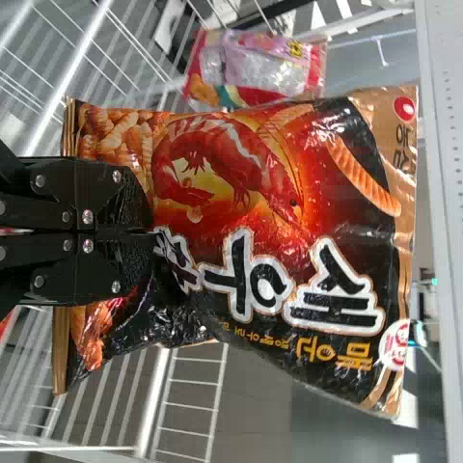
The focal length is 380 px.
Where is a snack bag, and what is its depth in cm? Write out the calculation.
Pixel: (241, 69)
Opposite edges: (190, 67), (323, 75)
Apparent size = sqrt((323 - 190)^2 + (75 - 67)^2) = 133 px
Real size ≈ 20.8 cm
Distance = focal length * real size / apparent size = 380 * 20.8 / 133 = 59.4 cm
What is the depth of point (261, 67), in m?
0.578
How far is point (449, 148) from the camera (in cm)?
44.5
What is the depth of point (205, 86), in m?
0.580
